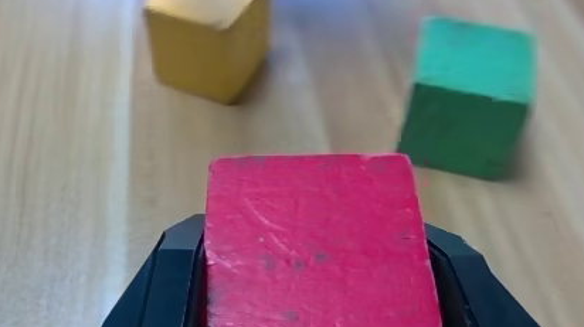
[request] The arm sets a ruler down so it separates the green block at (474,71) from the red block at (323,323). Which side of the ruler is the green block at (474,71) on in the image, left or right?
[reply] right
[request] Sweeping upward from the bottom border of the picture, would the yellow block at (210,14) be reached after the green block at (474,71)?
[reply] yes
[request] Scrolling through this picture from its upper end, which of the red block at (323,323) or the yellow block at (210,14) do you come across first?
[reply] the yellow block
[request] In the image, which direction should the yellow block at (210,14) be nudged to increase its distance from the green block at (474,71), left or right?
[reply] left
[request] From the camera's viewpoint, would 'go right of the red block at (323,323)' be a good hint for finding the yellow block at (210,14)?
[reply] no
[request] A laser rangefinder at the camera fires one pulse that strikes both the red block at (323,323) and the yellow block at (210,14). Does the reflection off the red block at (323,323) come back later?
[reply] no
